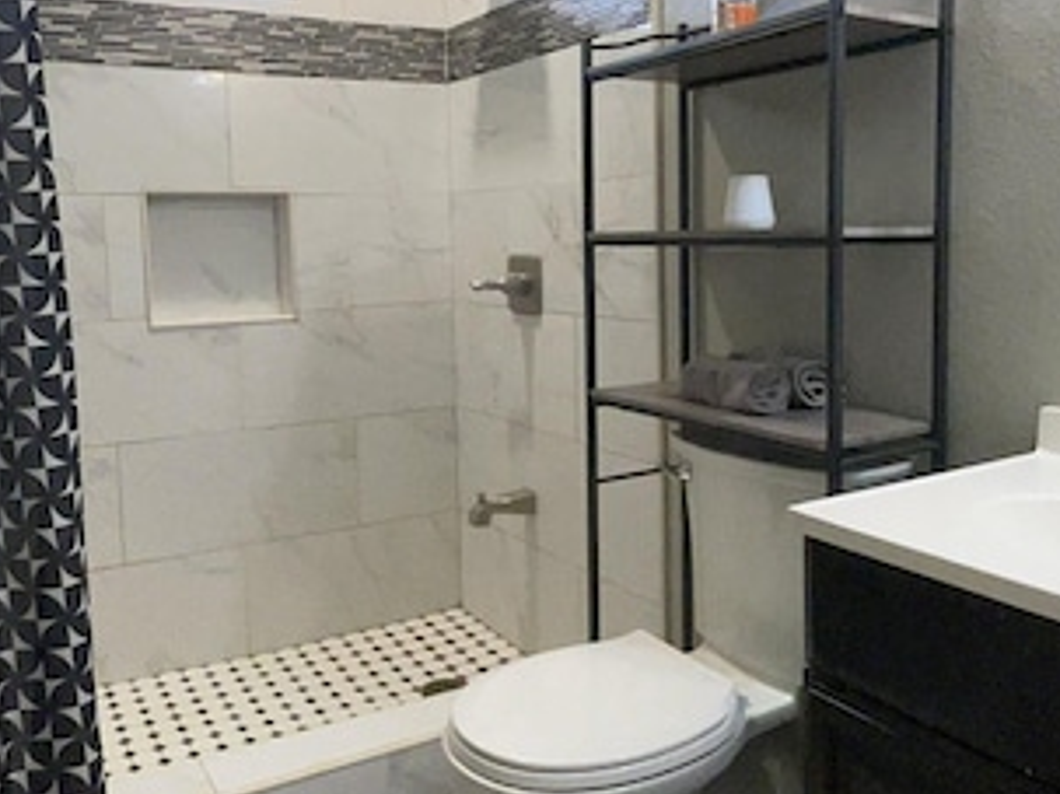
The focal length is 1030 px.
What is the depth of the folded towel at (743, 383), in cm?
163.0
